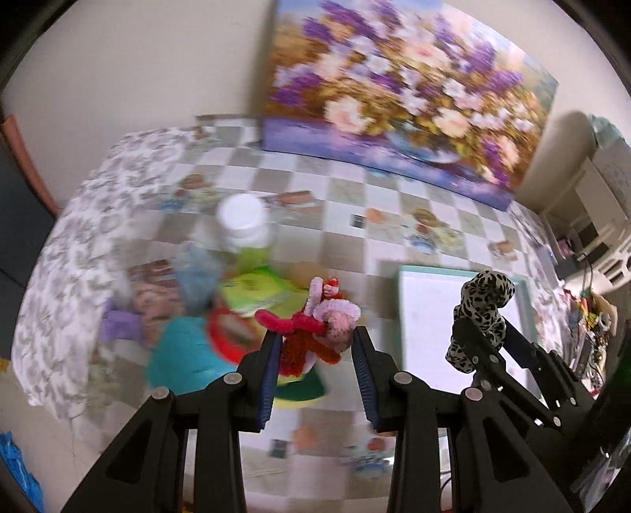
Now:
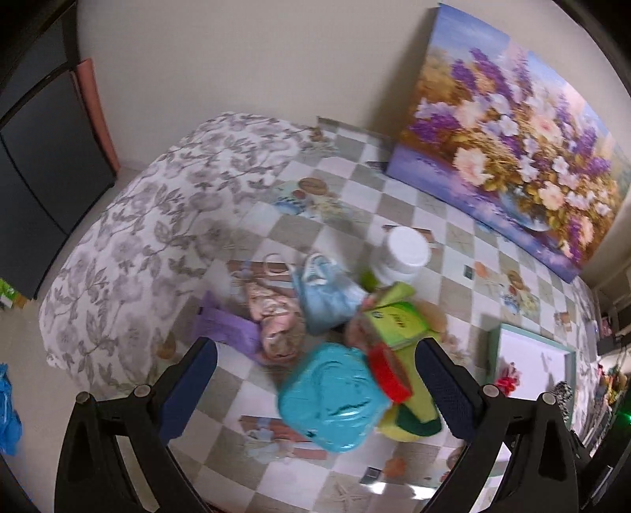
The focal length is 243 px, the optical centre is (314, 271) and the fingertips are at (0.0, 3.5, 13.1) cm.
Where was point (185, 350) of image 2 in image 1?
[108, 353]
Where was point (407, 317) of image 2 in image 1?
[263, 280]
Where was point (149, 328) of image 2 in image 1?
[82, 342]
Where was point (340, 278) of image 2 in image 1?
[204, 258]
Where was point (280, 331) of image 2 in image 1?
[154, 317]
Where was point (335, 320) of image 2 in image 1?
[204, 298]
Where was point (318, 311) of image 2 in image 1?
[191, 293]
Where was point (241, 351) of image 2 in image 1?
[137, 341]
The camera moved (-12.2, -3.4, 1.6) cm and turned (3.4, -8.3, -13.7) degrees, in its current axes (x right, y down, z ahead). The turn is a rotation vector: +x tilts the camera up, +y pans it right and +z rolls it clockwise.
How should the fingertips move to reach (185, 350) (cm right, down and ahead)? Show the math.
Same point in image 1: (108, 353)
Lens distortion: too large to triangulate
Estimated depth ≈ 25.4 cm
Right of the camera ≈ -15.7 cm
Down from the camera ≈ 9.6 cm
From the fingertips = (right, down, depth) − fingertips = (-15.7, 9.6, 25.4) − (0.0, 3.5, 13.1) = (-15.7, 6.1, 12.3) cm
Would the fingertips close on that exact spot? no
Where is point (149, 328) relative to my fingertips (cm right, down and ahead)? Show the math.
Same point in image 1: (82, 342)
Lens distortion: too large to triangulate
Estimated depth ≈ 26.0 cm
Right of the camera ≈ -21.8 cm
Down from the camera ≈ 7.5 cm
From the fingertips = (right, down, depth) − fingertips = (-21.8, 7.5, 26.0) − (0.0, 3.5, 13.1) = (-21.8, 4.0, 12.9) cm
Would the fingertips close on that exact spot? no
